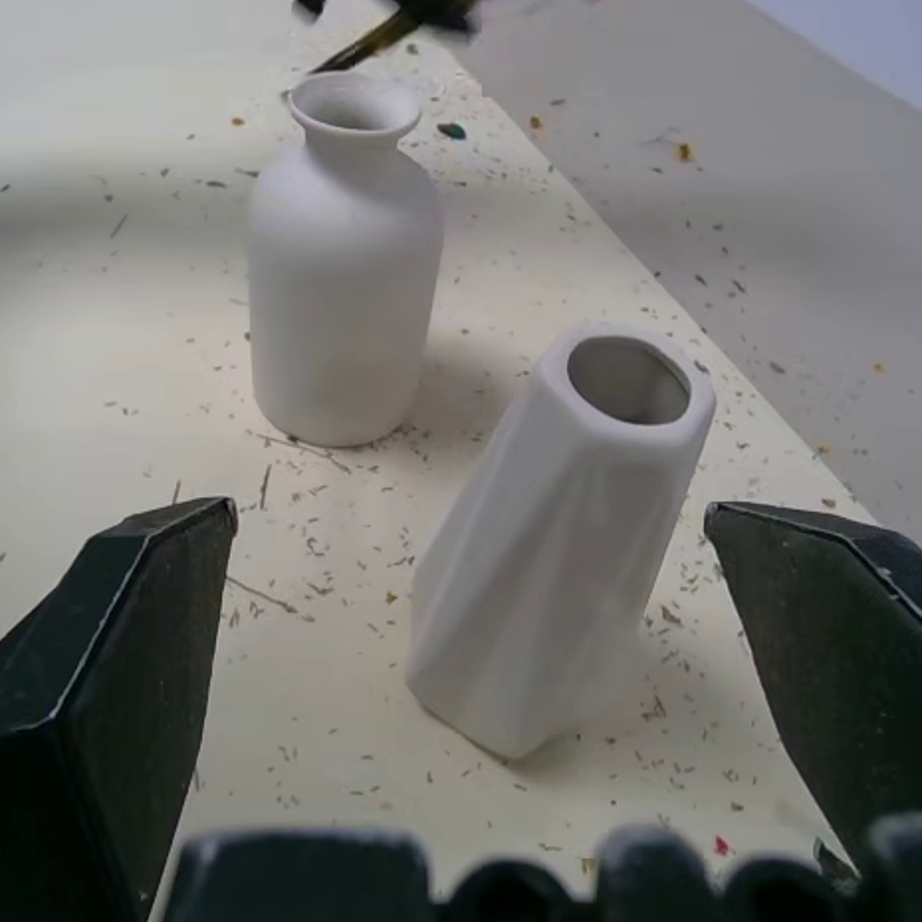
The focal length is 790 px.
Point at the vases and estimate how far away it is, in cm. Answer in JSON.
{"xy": [548, 544], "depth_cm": 19.0}
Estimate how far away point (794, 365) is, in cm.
42.8
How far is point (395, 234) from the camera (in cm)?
27.0
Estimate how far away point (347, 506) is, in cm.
32.3
